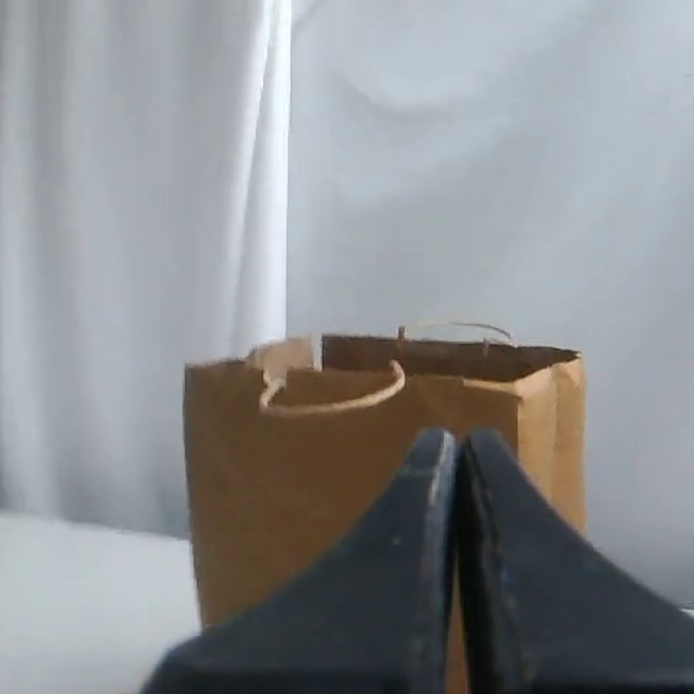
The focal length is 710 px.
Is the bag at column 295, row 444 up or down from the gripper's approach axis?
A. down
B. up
A
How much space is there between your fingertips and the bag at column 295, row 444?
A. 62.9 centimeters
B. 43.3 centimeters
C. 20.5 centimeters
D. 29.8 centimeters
D
